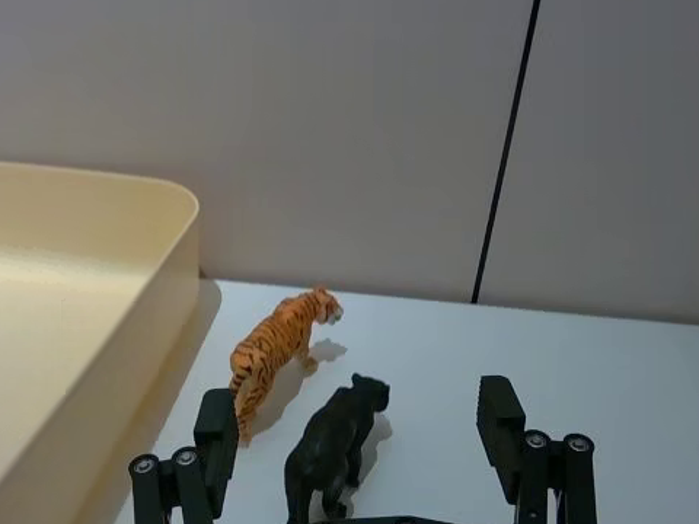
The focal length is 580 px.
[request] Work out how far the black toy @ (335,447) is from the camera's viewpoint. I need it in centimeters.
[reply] 26.5cm
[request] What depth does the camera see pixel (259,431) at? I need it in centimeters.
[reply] 32.5cm
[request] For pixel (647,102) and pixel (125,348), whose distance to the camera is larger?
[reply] pixel (647,102)
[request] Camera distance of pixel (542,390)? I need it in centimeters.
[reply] 36.5cm
